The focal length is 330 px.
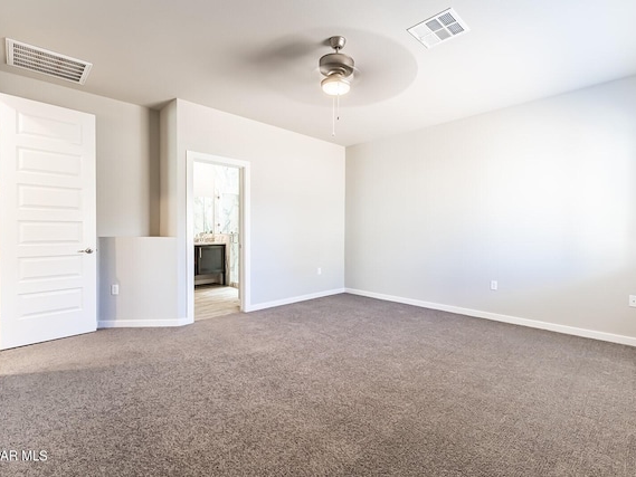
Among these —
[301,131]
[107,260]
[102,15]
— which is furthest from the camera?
[301,131]

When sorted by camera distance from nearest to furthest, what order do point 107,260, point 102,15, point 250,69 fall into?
point 102,15, point 250,69, point 107,260

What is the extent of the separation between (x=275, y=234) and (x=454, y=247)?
2626 millimetres

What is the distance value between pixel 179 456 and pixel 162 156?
3641 millimetres

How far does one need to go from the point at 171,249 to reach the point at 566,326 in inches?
185

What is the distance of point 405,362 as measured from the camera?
2885 mm

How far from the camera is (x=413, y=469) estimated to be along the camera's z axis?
159 cm

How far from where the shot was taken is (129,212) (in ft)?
13.7

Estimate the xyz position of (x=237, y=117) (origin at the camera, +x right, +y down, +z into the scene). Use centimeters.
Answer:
(-109, -165, 457)

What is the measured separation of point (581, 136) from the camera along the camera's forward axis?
3544 millimetres

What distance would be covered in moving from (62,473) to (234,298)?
4058mm

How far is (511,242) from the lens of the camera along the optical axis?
411 cm

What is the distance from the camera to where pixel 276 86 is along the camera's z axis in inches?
141

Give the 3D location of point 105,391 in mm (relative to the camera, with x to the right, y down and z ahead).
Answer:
(-1492, 1078, 2383)

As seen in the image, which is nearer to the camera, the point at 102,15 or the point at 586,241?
the point at 102,15

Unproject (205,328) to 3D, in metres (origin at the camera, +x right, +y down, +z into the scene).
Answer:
(-1.31, 1.05, 3.90)

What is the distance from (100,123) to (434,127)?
4.33 metres

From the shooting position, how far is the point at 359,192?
19.3ft

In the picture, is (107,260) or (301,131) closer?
(107,260)

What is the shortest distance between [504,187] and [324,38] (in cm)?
291

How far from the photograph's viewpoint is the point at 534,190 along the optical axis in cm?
389

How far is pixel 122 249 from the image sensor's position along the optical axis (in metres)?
3.95

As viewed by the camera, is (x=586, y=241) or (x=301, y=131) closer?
(x=586, y=241)
